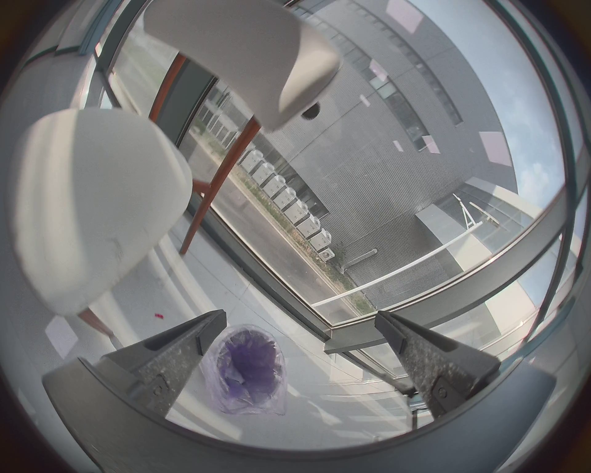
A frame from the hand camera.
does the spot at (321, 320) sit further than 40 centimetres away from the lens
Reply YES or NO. YES.
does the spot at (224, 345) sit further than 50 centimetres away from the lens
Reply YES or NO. NO.
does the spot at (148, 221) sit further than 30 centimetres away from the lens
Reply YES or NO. NO.
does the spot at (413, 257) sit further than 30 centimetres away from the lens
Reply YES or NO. YES.
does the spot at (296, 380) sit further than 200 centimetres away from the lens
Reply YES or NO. NO.
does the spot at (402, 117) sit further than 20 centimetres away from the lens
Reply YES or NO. YES.
